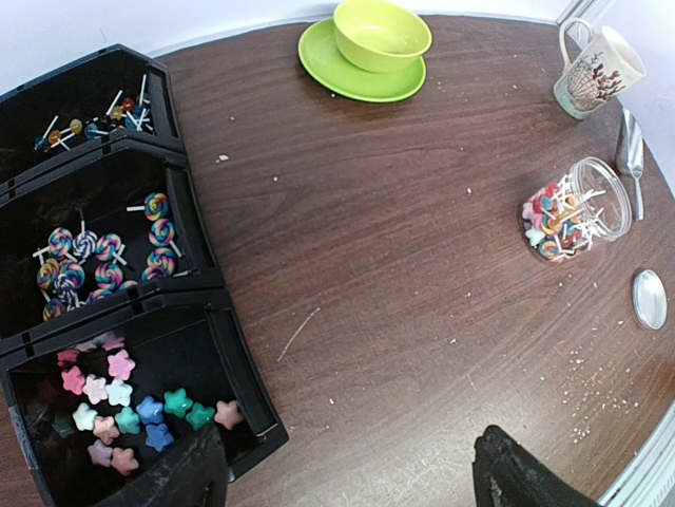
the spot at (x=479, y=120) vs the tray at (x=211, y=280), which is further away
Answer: The spot at (x=479, y=120)
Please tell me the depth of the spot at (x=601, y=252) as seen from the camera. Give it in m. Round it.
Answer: 0.38 metres
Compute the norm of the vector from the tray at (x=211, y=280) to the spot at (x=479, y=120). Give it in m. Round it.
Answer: 0.36 metres
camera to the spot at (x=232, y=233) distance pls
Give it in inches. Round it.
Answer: 12 inches
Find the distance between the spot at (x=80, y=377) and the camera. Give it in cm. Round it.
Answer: 22 centimetres
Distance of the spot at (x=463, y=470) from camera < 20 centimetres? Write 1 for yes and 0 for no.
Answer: 0
